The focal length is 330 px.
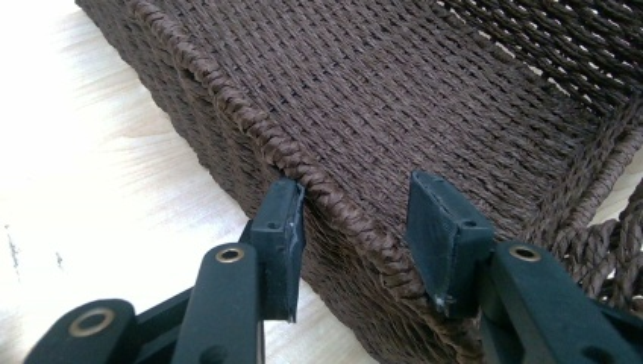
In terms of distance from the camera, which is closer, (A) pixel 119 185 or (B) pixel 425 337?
(B) pixel 425 337

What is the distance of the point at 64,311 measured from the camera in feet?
0.596

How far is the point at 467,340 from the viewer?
0.079 metres

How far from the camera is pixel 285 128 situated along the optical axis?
0.230m

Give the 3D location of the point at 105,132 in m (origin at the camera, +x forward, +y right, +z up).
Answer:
(0.230, -0.152, 0.035)

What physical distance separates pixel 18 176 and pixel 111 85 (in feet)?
0.283

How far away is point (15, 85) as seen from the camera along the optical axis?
0.240m

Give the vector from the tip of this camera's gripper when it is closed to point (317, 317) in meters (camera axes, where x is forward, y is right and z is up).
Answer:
(0.077, -0.012, -0.071)

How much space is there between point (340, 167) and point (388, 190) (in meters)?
0.035

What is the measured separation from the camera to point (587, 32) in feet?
0.761

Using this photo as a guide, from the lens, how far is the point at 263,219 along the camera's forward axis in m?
0.077

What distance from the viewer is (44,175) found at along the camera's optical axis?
0.701 feet

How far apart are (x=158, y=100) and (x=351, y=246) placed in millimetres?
188

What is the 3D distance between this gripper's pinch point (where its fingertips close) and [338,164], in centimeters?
11.0

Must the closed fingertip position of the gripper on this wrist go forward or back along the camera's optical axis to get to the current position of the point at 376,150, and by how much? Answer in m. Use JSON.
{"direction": "forward", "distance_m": 0.116}

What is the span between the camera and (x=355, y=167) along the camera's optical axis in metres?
0.222

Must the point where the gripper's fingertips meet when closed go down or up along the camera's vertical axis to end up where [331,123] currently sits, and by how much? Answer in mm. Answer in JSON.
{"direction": "up", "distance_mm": 49}

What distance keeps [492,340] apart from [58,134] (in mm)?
278

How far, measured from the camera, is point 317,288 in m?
0.185

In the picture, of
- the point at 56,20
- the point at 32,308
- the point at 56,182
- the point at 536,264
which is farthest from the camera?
the point at 56,20

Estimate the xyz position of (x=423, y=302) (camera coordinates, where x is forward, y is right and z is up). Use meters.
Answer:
(0.083, 0.026, -0.030)

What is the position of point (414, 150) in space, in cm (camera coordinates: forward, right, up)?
(23.2, 6.5, 2.2)

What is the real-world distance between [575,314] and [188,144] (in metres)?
0.227

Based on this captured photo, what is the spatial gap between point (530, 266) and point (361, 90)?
0.208 m

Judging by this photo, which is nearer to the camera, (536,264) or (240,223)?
(536,264)

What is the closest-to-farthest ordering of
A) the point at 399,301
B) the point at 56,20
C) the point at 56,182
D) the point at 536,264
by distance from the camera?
1. the point at 536,264
2. the point at 399,301
3. the point at 56,182
4. the point at 56,20

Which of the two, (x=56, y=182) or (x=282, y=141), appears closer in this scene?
(x=282, y=141)
